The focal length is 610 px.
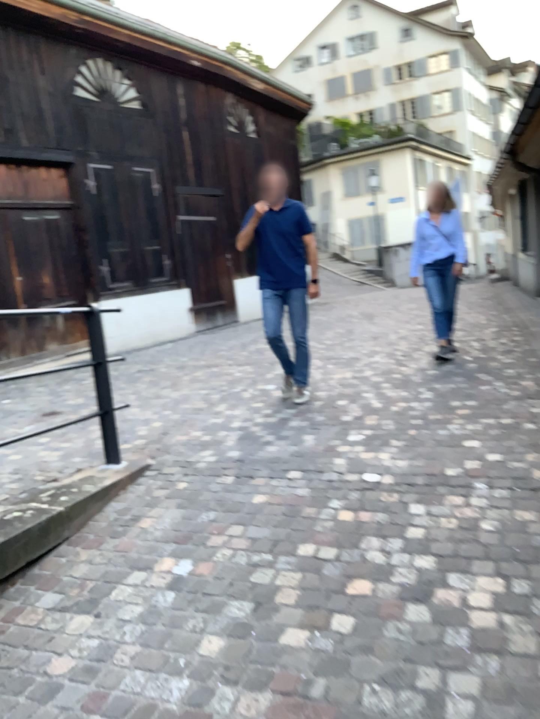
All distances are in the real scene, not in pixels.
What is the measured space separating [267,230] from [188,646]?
325 centimetres

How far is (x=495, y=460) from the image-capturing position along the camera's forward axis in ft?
10.5

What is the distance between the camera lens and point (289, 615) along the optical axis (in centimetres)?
215

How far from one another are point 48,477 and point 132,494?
1.96 feet

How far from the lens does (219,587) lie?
238 centimetres

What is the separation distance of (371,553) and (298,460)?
3.71 feet

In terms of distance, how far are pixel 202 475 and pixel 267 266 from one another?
187 cm

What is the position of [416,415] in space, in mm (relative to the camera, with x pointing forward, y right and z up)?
(4137, 1008, -438)

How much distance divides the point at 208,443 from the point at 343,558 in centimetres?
170

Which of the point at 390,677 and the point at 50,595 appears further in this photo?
the point at 50,595

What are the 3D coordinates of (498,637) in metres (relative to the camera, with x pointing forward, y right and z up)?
(1.91, 0.72, -0.90)

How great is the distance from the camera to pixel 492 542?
2.43 m

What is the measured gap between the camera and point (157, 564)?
8.55 feet

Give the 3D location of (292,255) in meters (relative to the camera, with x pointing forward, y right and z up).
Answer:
(4.62, 0.18, 0.73)

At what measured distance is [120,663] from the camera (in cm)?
201

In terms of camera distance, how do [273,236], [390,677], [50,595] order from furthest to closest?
[273,236]
[50,595]
[390,677]

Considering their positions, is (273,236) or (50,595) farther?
(273,236)

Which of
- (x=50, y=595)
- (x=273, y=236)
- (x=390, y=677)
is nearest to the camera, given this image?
(x=390, y=677)

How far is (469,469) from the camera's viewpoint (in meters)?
3.12

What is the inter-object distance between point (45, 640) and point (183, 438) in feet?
6.64

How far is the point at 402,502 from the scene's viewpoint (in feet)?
9.36

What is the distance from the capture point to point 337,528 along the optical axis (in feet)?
8.90
